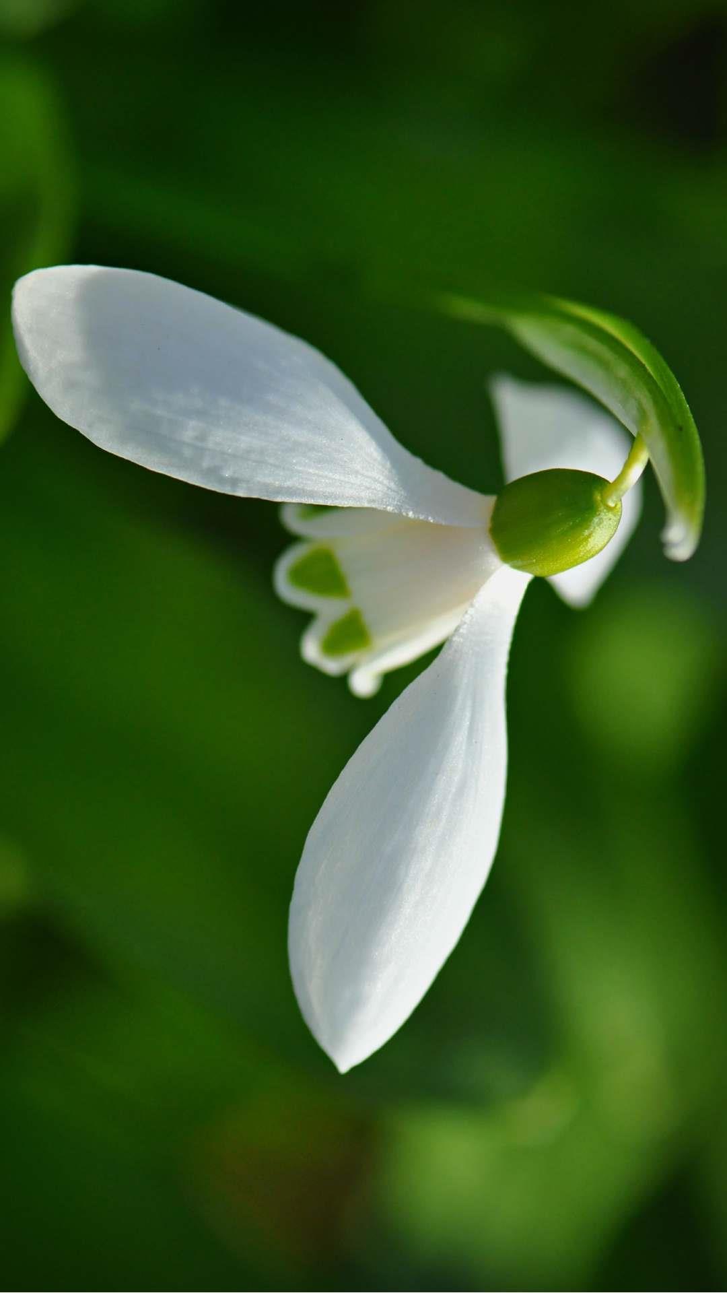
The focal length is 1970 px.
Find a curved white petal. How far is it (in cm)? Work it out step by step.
Position in the image: (405, 838)
Opposite edges: (328, 1051), (506, 570)
Span in the image = sqrt((506 - 328)^2 + (1051 - 570)^2) = 513 px
True span ≈ 2.1 cm
Depth = focal length * true span / span in the image = 1970 * 2.1 / 513 = 8.1 cm
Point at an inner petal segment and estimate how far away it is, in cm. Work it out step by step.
Position in the image: (378, 584)
Opposite edges: (285, 600), (499, 561)
Span in the image = sqrt((499 - 285)^2 + (600 - 561)^2) = 218 px
True span ≈ 1.0 cm
Depth = focal length * true span / span in the image = 1970 * 1.0 / 218 = 9.0 cm
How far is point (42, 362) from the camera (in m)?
0.078
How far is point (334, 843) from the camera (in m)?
0.080
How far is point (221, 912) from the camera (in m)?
0.113
